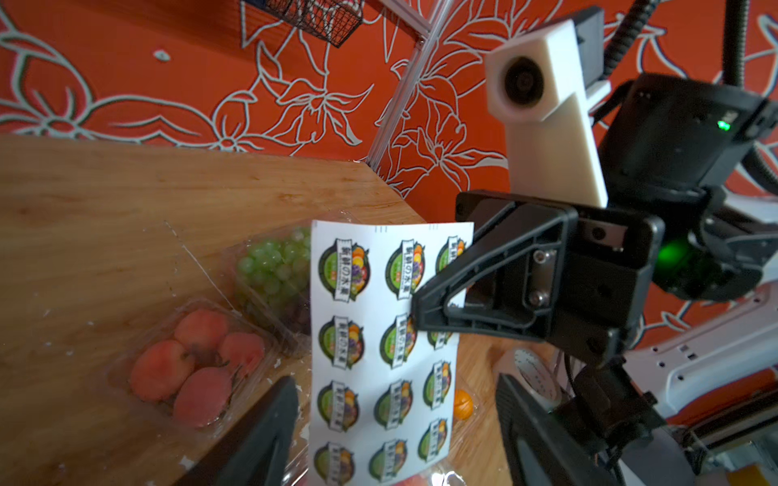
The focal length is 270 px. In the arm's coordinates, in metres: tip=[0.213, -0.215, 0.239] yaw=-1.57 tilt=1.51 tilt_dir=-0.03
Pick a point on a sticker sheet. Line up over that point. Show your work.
Sticker sheet: pixel (362, 337)
Going straight down, the gripper lands at: (346, 449)
Offset right in the picture ~ -0.012 m, after correcting for the viewing angle (in raw pixels, the point is right of the landing spot)
Offset up in the picture ~ 0.021 m
Picture right, in the arm's axes = (cos(yaw), sin(yaw)) = (cos(-1.57), sin(-1.57)) = (0.001, -1.000)
Picture up, in the arm's axes = (-sin(yaw), cos(yaw)) = (1.000, 0.001)
Move = offset right * picture right + offset up * picture up = -0.012 * (0.001, -1.000) + 0.021 * (1.000, 0.001) = (0.021, 0.012) m
New position = tip + move = (0.213, -0.215) + (0.021, 0.012) = (0.234, -0.203) m
Distance to move = sqrt(0.021**2 + 0.012**2) = 0.024 m
Lined up to begin with (within 0.02 m)? 0.024 >= 0.02, so no
